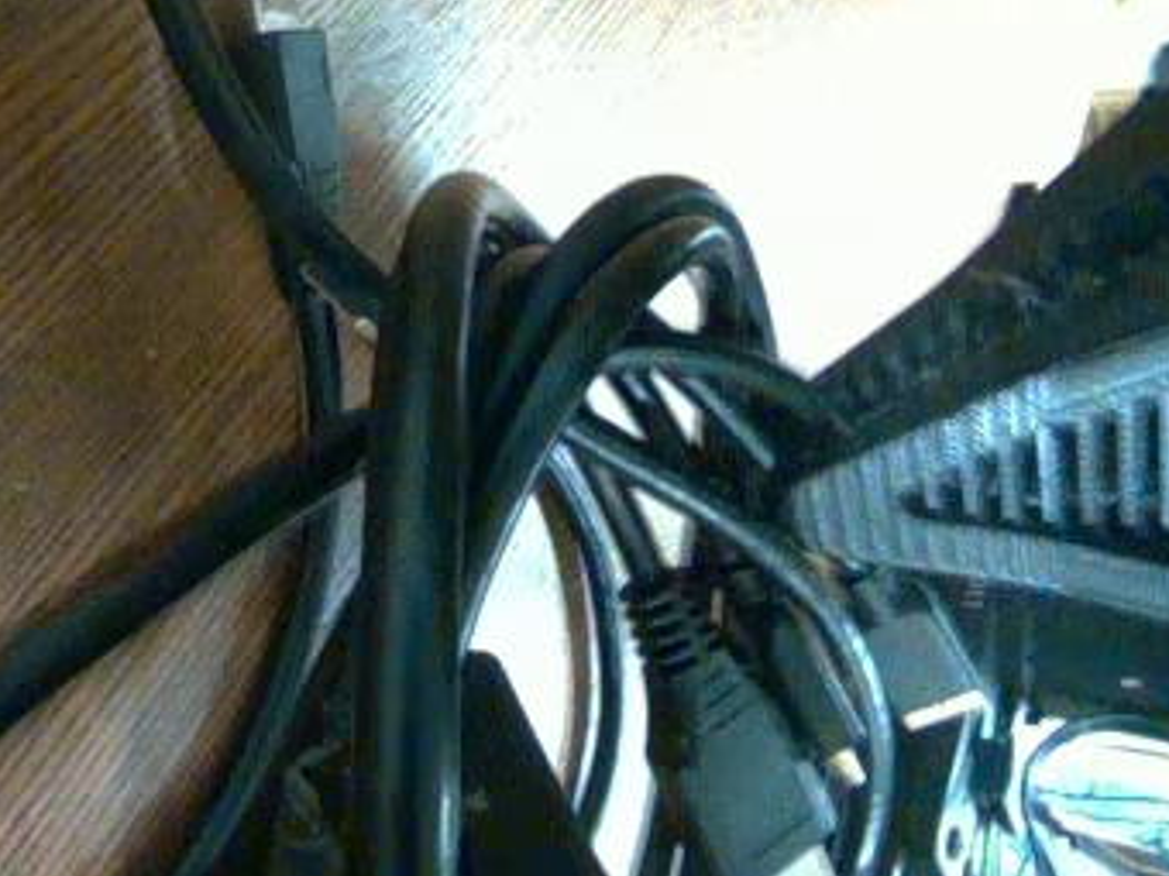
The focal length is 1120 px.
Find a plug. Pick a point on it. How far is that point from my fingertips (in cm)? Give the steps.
Where the fingertips would meet: at (424, 710), depth: about 9.5 cm
Plug: at (744, 788), depth: about 15.3 cm
Ahead = object depth - fingertip depth = 15.3 - 9.5 = 5.8 cm
Right of the fingertips: about 4.3 cm
Down from the fingertips: about 3.1 cm
Straight-line distance = sqrt(ahead^2 + right^2 + down^2) = sqrt(5.8^2 + 4.3^2 + 3.1^2) = 7.9 cm
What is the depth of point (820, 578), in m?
0.16
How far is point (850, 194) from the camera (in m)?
0.34
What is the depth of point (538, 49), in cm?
21.7
